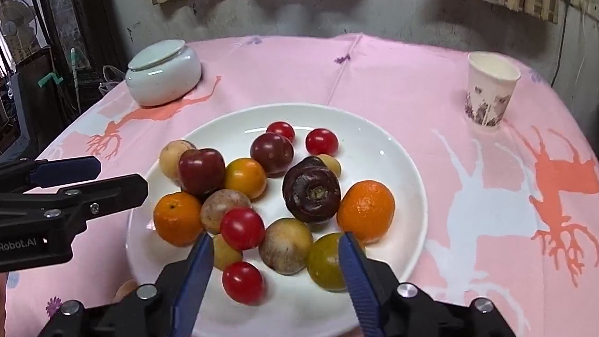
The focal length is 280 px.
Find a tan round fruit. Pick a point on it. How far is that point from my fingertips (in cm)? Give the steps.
Where the fingertips would meet: pixel (279, 244), depth ≈ 12.9 cm
Tan round fruit: pixel (170, 155), depth ≈ 24.6 cm
Forward = object depth - fingertip depth = 24.6 - 12.9 = 11.7 cm
Right of the fingertips ≈ -10.2 cm
Down from the fingertips ≈ -4.8 cm
Straight-line distance = √(forward² + right² + down²) = √(11.7² + (-10.2)² + (-4.8)²) = 16.2 cm
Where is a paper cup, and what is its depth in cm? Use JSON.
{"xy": [493, 77], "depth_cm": 21.7}
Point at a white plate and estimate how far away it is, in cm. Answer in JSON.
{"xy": [297, 315], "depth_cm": 17.0}
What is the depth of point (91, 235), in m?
0.250
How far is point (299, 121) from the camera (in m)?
0.304
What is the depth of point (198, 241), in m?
0.109
